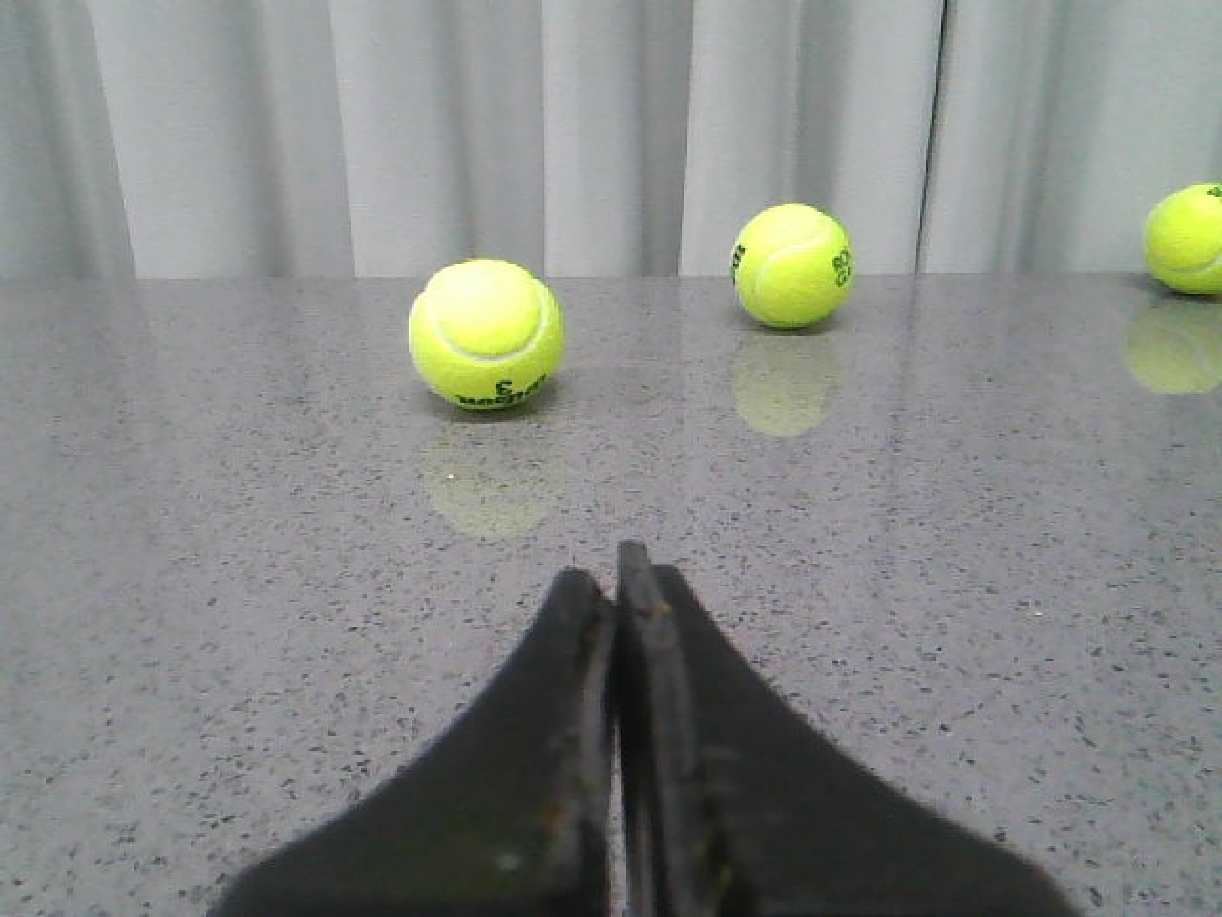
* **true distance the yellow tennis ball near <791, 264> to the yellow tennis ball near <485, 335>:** 191 mm
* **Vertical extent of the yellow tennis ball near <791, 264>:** 65 mm
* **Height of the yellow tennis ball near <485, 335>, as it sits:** 66 mm
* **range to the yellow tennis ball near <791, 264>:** 507 mm
